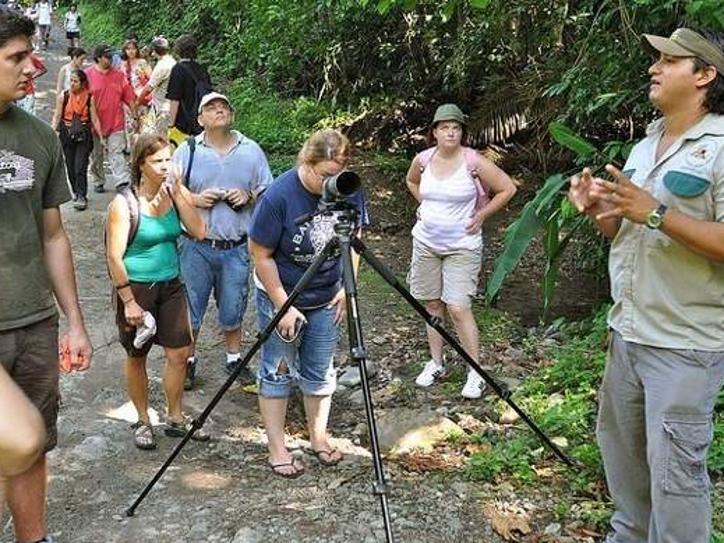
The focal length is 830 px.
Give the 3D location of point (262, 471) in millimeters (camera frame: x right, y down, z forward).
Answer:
(-526, 1060, 4394)

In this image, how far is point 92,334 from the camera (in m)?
6.29

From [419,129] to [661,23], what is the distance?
246 inches

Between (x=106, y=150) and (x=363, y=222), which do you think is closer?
(x=363, y=222)

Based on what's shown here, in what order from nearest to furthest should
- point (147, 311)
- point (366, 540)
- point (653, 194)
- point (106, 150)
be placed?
point (653, 194) < point (366, 540) < point (147, 311) < point (106, 150)

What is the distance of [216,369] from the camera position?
5821 millimetres

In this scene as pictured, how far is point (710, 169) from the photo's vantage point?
2.72 metres

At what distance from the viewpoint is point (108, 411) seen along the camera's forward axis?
510 cm

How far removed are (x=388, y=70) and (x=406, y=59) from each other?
19.3 inches

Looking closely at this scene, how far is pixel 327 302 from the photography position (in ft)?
13.9

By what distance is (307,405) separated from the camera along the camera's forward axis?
4.48 meters

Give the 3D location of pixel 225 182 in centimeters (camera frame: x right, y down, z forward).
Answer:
(-84, -55, 508)

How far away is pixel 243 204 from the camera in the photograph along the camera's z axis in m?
5.10

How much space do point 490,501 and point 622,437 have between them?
3.12 ft

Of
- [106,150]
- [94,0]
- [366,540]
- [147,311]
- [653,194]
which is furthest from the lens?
[94,0]

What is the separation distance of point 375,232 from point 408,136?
9.36ft

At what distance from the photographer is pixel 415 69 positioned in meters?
11.3

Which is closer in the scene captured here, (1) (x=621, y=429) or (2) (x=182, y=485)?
(1) (x=621, y=429)

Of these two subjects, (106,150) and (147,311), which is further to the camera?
(106,150)

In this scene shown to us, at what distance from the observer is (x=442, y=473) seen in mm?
4223

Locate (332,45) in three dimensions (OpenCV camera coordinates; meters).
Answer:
(-0.41, -3.17, 11.60)

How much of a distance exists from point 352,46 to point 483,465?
8.95 metres

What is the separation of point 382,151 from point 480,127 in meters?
2.49
